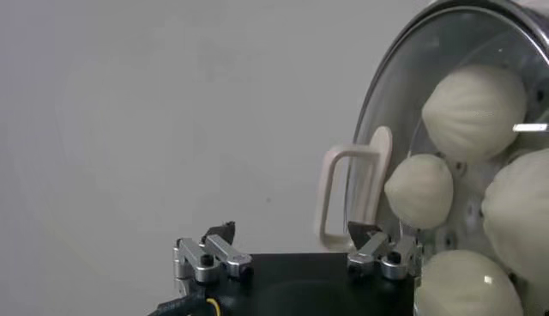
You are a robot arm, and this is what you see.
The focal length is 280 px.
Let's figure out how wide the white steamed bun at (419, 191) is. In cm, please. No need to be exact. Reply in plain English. Maybe 6 centimeters.
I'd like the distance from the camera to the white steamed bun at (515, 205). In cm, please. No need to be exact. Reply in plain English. Estimated at 15 centimeters.
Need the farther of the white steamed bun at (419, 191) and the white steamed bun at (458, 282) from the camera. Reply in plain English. The white steamed bun at (419, 191) is the farther one.
